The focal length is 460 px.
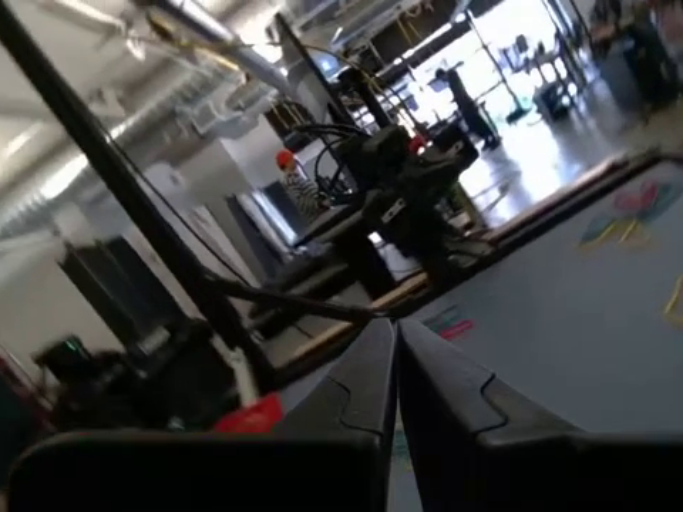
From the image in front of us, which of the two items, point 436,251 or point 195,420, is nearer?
point 436,251

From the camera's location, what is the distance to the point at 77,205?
13.440 ft

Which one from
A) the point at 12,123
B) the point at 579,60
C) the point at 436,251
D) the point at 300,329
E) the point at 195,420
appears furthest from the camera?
the point at 579,60

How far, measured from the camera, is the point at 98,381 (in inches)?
33.51

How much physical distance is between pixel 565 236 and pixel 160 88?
431.7 centimetres

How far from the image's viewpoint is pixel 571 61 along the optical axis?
4334 millimetres

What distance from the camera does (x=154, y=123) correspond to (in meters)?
4.546

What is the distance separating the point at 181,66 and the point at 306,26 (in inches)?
48.61

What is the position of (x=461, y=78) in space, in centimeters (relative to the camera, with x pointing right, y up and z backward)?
(116.7, 171.5, -446.3)

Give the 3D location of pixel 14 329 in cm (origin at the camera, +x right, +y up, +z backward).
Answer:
(-279.2, -62.8, -399.8)

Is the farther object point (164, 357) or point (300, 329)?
point (300, 329)

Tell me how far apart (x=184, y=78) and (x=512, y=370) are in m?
4.453

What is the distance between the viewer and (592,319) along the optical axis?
1.461ft

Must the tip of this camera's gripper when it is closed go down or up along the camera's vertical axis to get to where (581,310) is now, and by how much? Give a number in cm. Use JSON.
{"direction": "down", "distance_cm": 3.7}

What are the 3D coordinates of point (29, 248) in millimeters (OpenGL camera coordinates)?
(-2702, 67, -4051)

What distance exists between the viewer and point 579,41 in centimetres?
427.3

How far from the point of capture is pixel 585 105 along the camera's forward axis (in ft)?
14.429

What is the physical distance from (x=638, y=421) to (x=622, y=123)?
4.084m

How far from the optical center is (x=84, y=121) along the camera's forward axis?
76.0 centimetres

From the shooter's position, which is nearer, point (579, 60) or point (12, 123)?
point (12, 123)

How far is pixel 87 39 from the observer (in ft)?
11.766

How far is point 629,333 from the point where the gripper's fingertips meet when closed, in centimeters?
37.5

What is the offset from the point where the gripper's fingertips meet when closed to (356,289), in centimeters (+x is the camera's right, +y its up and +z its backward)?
(2.4, -6.4, -104.3)

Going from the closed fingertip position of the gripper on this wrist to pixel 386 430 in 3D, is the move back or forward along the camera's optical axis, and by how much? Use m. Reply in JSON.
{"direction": "back", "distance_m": 0.048}

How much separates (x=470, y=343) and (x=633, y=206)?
0.295m

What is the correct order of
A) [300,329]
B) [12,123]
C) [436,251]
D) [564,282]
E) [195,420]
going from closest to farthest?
[564,282]
[436,251]
[195,420]
[300,329]
[12,123]

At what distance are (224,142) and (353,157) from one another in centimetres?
436.5
